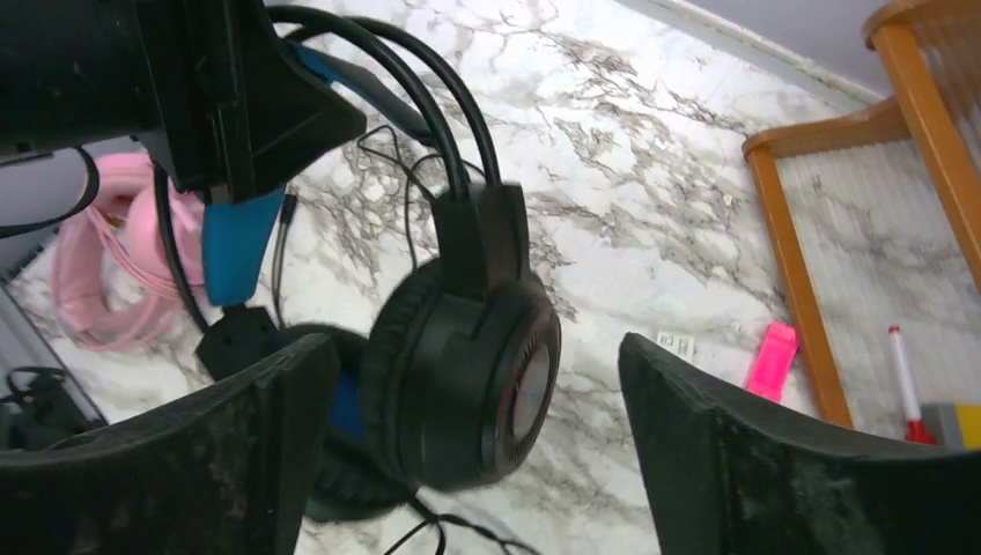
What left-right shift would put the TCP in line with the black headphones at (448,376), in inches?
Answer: 0.4 in to the left.
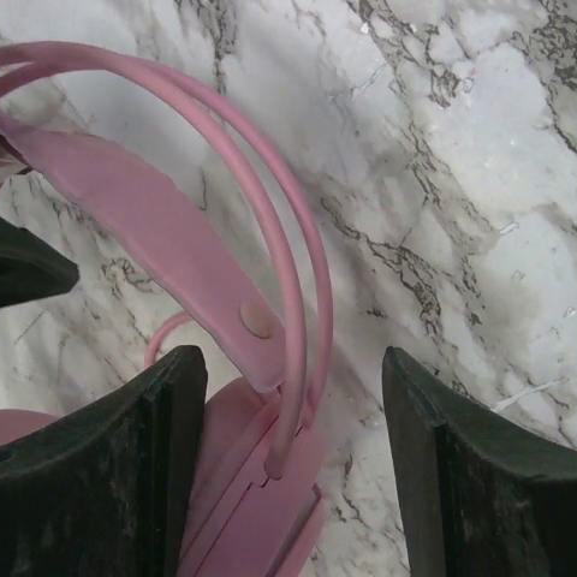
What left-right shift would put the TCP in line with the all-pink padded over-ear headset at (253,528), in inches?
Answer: 0.4 in to the left.
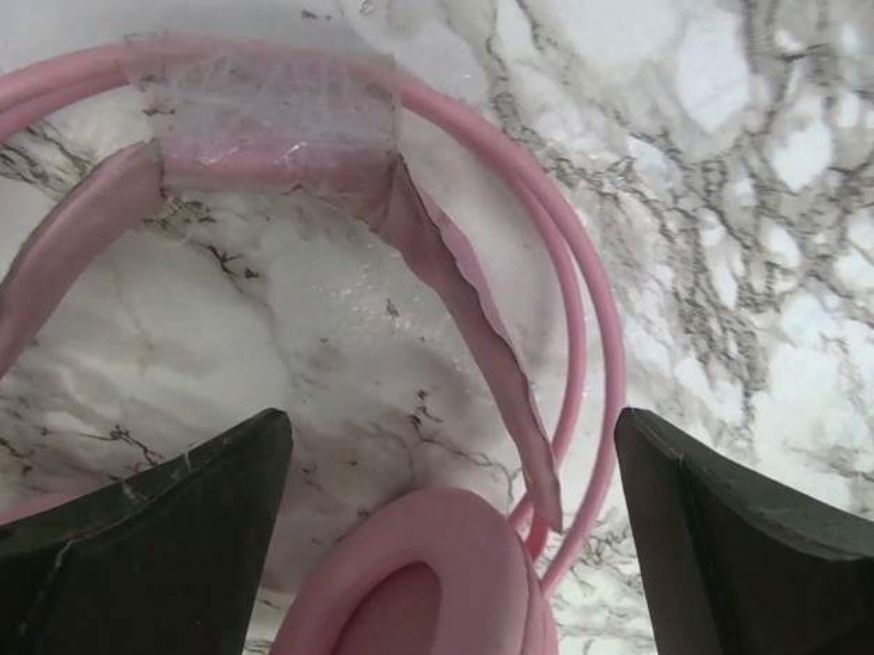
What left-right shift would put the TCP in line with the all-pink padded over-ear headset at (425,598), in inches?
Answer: 0.5 in to the left.
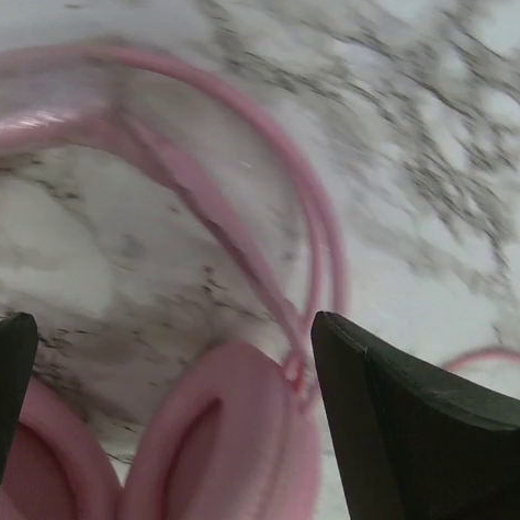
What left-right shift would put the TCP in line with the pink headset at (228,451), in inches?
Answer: 0.7 in to the right.
